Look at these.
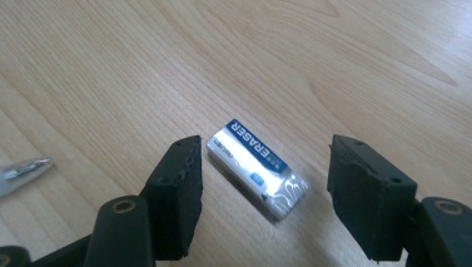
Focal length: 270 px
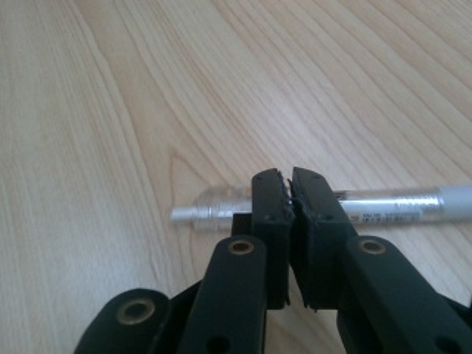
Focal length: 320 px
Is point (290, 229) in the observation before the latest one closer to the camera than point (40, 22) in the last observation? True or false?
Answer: True
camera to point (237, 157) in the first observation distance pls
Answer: Approximately 4 inches
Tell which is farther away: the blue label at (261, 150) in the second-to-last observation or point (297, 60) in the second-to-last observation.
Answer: Point (297, 60) in the second-to-last observation
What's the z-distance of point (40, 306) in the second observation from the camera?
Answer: Approximately 5 inches
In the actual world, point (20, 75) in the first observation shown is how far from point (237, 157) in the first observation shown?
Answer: Approximately 5 inches
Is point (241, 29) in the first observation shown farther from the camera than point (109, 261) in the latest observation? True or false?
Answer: True
